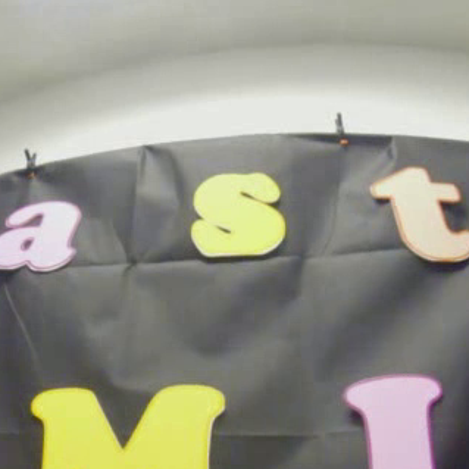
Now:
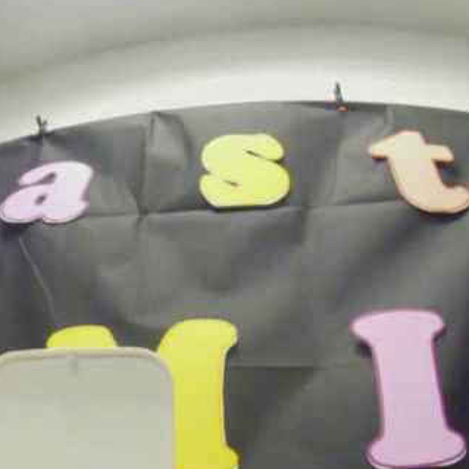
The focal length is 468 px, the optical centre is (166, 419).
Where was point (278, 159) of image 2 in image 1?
[274, 202]
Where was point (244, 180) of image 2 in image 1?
[238, 226]
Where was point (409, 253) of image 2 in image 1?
[410, 307]
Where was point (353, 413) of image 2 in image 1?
out of view
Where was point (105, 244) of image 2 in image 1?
[91, 297]
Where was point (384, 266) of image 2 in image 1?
[383, 322]
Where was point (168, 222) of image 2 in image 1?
[157, 273]
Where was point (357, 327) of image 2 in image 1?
[351, 395]
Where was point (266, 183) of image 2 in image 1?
[261, 229]
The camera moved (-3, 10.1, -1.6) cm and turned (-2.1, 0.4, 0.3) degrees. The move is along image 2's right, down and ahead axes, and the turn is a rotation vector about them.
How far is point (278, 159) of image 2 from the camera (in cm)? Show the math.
Same point in image 1: (274, 202)
Lens distortion: too large to triangulate
Depth by eye ≈ 86.5 cm
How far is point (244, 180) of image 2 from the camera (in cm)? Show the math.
Same point in image 1: (238, 226)
Lens distortion: too large to triangulate
Depth by eye ≈ 87.8 cm
